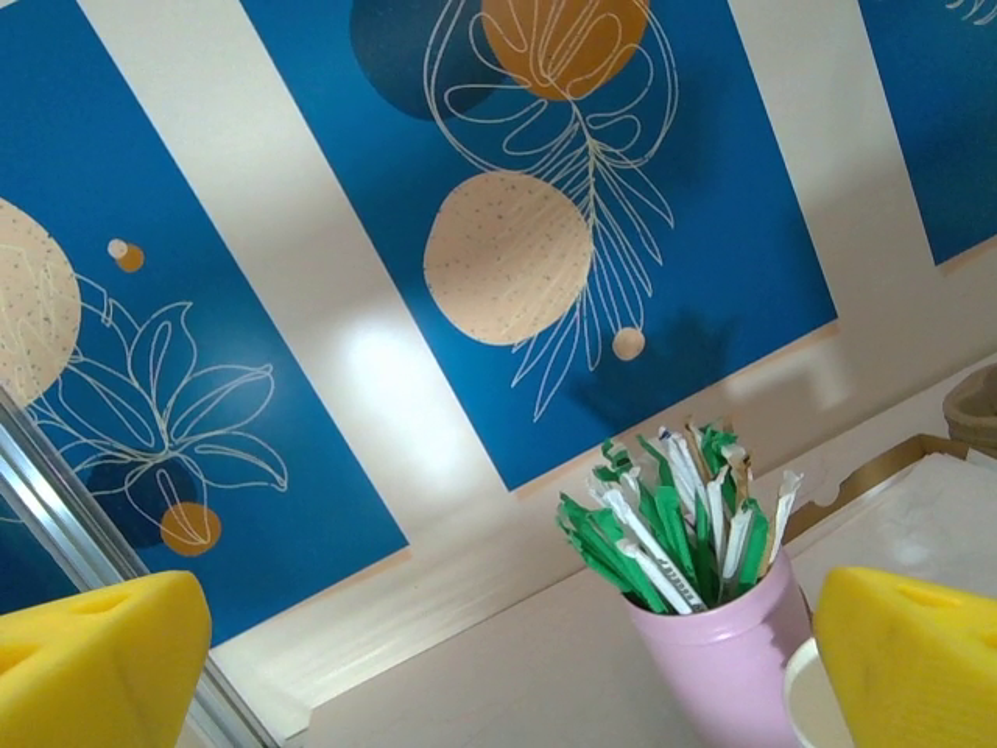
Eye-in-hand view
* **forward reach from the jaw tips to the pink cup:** 7.2 inches
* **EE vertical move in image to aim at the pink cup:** Down
